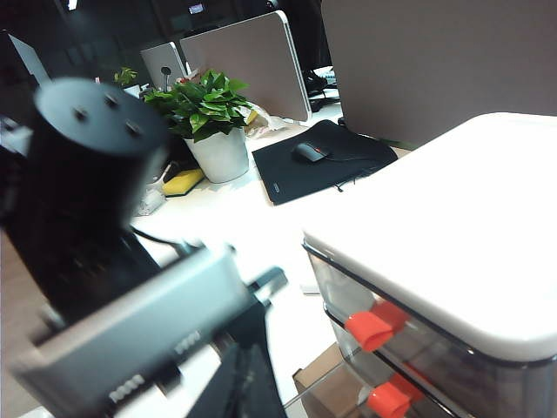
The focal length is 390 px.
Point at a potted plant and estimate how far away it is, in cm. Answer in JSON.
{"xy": [200, 111], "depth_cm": 88.7}
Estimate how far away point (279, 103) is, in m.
1.31
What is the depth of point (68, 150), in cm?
16.9
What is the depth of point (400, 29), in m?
0.73
